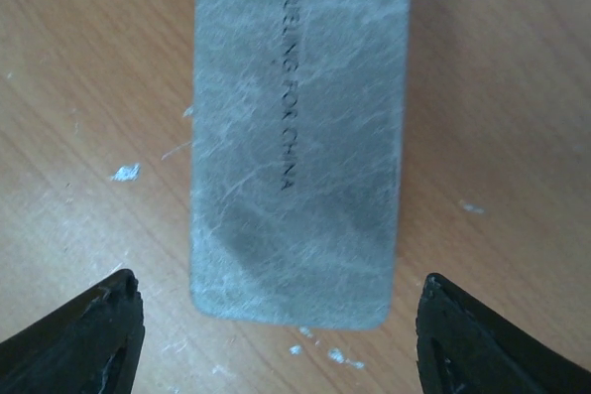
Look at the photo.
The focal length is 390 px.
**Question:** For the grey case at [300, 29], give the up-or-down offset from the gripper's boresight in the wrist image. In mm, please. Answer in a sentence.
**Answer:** The grey case at [300, 29] is 53 mm up.

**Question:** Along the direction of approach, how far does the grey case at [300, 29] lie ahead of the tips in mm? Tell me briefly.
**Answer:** 49 mm from the fingertips.

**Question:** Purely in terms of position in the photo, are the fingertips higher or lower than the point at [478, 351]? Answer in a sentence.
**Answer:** The fingertips are higher in the photo.

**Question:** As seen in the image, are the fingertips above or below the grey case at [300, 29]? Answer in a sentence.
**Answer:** In the image, the fingertips are below the grey case at [300, 29].

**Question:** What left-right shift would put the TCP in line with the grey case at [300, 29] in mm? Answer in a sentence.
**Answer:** I'd say 6 mm right.

